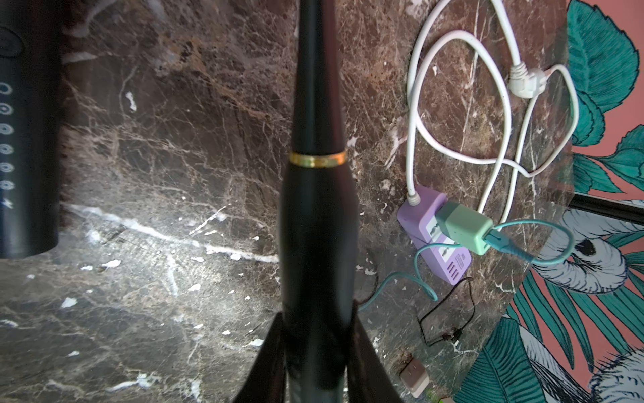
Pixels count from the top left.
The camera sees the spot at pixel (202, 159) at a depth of 15.3 cm.
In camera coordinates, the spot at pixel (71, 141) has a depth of 12.1 cm.
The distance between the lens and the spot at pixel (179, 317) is 17.5 cm.
